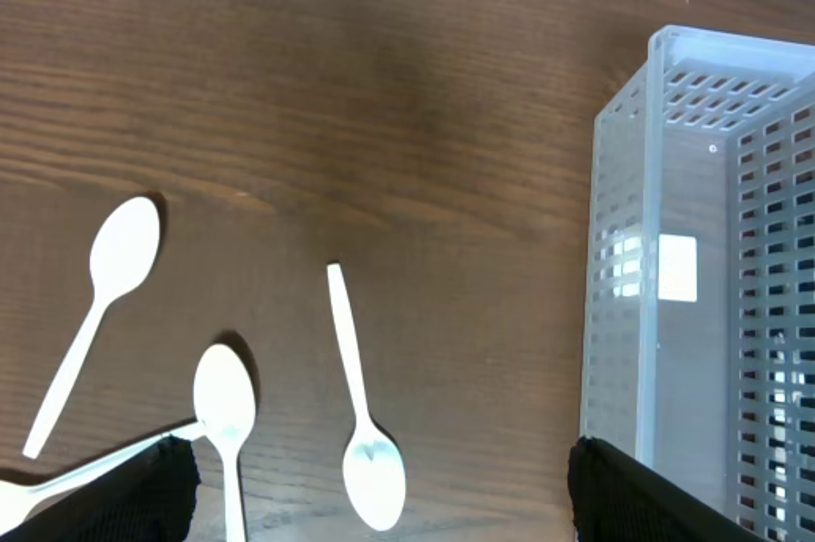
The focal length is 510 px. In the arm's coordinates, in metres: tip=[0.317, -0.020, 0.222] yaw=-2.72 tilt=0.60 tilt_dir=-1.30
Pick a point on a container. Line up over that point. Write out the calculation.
Container: pixel (729, 386)
Where the gripper would land: (336, 388)
Gap right in the image ≈ 0.267 m
Gap up in the image ≈ 0.001 m
Image right, in the arm's axes = (cos(yaw), sin(yaw)) = (cos(-2.72), sin(-2.72)) = (-0.912, -0.409)
Image up, in the arm's axes = (-sin(yaw), cos(yaw)) = (0.409, -0.912)
Move = gap right × image right + gap up × image up = 0.267 × (-0.912, -0.409) + 0.001 × (0.409, -0.912) = (-0.243, -0.110) m
Goal = tip + move = (0.317, -0.020) + (-0.243, -0.110) = (0.074, -0.130) m
Length of the move = √((-0.243)² + (-0.110)²) = 0.267 m
Lined up already (within 0.02 m)? 0.267 ≥ 0.02, so no
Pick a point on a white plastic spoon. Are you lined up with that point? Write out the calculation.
White plastic spoon: pixel (224, 394)
Where the gripper would land: (336, 388)
Gap right in the image ≈ -0.067 m
Gap up in the image ≈ -0.004 m
Image right, in the arm's axes = (cos(yaw), sin(yaw)) = (cos(-2.72), sin(-2.72)) = (-0.912, -0.409)
Image up, in the arm's axes = (-sin(yaw), cos(yaw)) = (0.409, -0.912)
Move = gap right × image right + gap up × image up = -0.067 × (-0.912, -0.409) + (-0.004) × (0.409, -0.912) = (0.059, 0.031) m
Goal = tip + move = (0.317, -0.020) + (0.059, 0.031) = (0.376, 0.011) m
Length of the move = √(0.059² + 0.031²) = 0.067 m
Lined up (within 0.02 m)? 0.067 ≥ 0.02, so no
